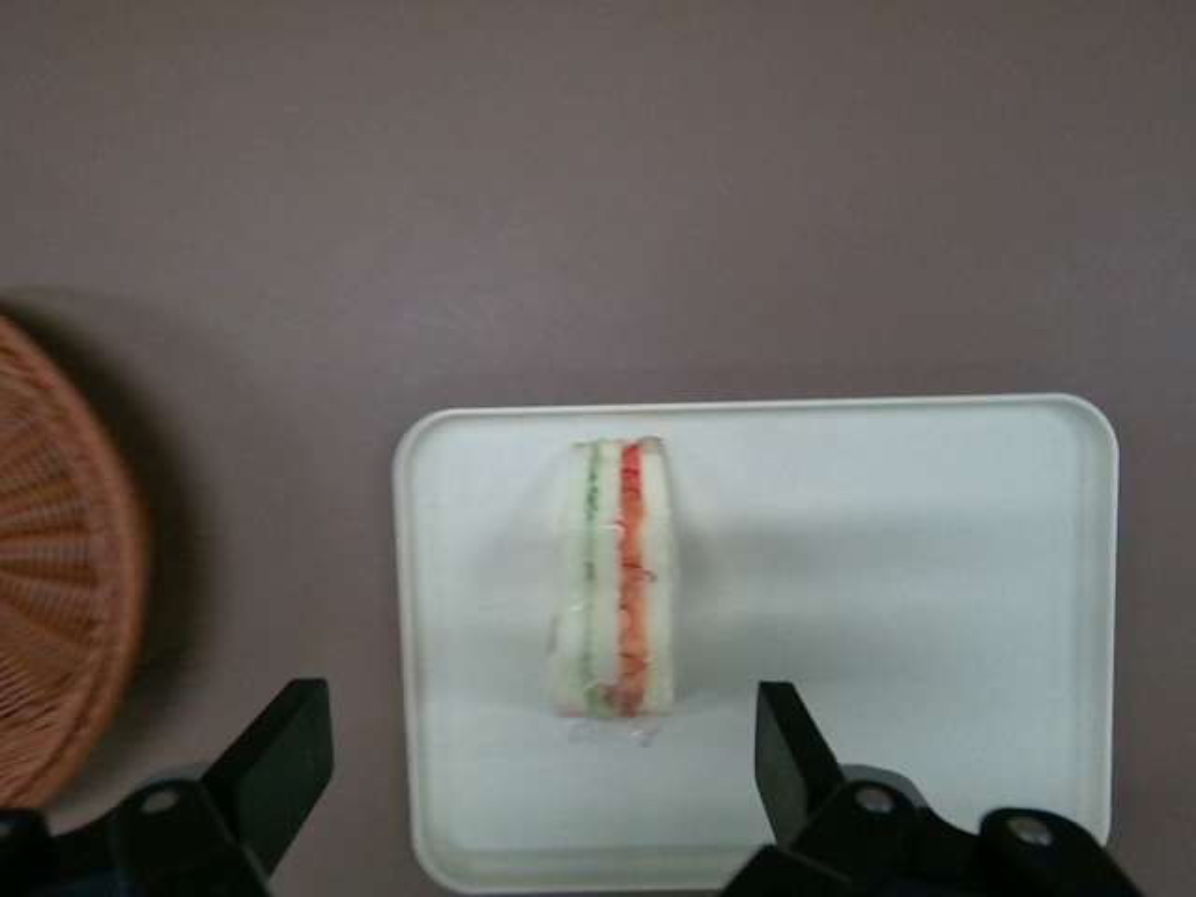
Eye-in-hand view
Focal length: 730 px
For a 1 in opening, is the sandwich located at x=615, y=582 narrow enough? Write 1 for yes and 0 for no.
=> 0
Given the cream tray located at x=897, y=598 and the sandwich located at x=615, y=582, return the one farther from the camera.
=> I'd go with the cream tray.
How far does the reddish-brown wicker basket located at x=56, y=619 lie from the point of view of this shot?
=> 382 mm, roughly.
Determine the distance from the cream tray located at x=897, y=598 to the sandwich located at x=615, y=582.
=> Around 172 mm.
